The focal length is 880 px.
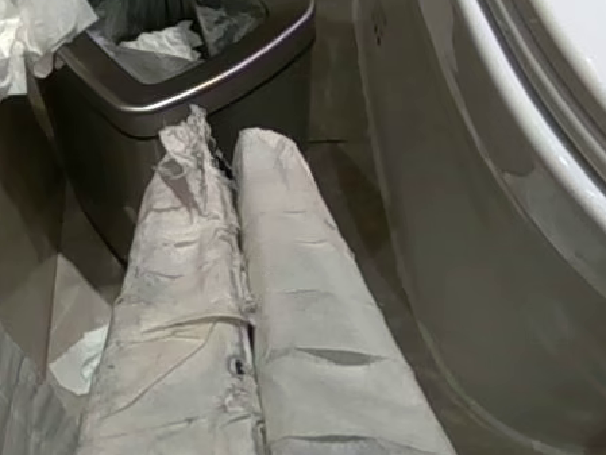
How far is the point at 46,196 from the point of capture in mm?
796

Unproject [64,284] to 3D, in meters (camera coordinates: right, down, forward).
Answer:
(-0.233, 0.055, 0.830)

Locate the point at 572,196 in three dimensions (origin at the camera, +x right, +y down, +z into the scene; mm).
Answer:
(112, -13, 401)

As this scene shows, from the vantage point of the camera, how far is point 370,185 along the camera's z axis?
35.52 inches

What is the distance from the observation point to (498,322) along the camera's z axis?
0.662m

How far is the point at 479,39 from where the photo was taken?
1.464 feet

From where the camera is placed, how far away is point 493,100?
44.1 centimetres

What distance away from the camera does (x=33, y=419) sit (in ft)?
1.257

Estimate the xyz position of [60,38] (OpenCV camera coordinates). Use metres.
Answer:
(-0.167, -0.130, 0.583)

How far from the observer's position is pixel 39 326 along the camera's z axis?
767 mm

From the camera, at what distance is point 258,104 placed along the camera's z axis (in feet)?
2.041

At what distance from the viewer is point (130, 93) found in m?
0.571
